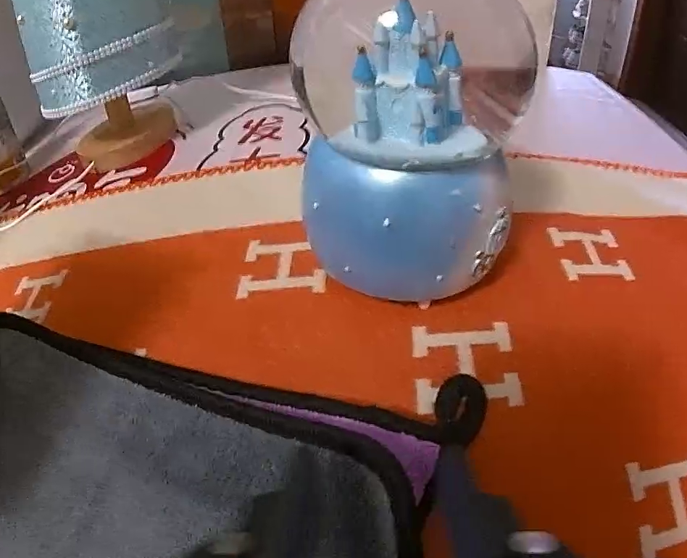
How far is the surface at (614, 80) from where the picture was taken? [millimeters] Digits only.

2405

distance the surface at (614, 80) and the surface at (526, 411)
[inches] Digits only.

125.4

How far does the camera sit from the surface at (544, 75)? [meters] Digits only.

0.457

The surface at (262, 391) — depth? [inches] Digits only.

6.8

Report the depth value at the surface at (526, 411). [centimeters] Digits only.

16.6

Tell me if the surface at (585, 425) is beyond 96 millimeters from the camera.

yes

